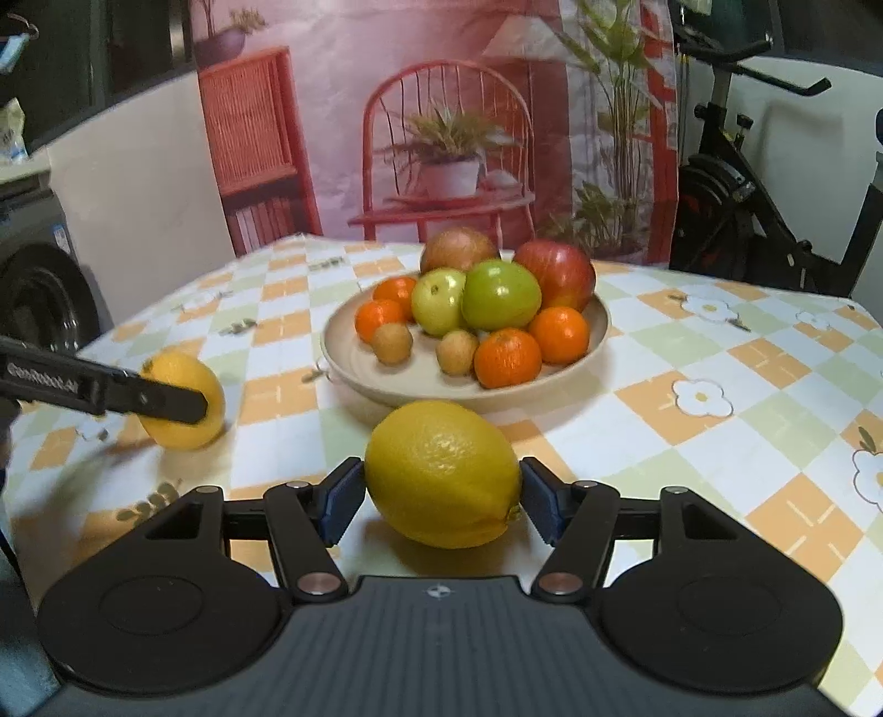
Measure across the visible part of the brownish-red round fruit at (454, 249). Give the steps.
Actual span ≈ 5.7 cm
Opposite edges: (423, 251), (496, 248)
Span in the image = √((496 - 423)² + (251 - 248)²) = 73 px
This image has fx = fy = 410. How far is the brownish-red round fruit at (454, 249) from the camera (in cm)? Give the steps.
Distance = focal length × actual span / span in the image = 410 × 5.7 / 73 = 32.0 cm
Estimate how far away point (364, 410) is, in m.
0.240
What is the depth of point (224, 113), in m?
0.669
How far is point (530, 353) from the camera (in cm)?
21.9
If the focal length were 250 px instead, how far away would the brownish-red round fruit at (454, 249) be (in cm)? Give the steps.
Distance = focal length × actual span / span in the image = 250 × 5.7 / 73 = 19.5 cm
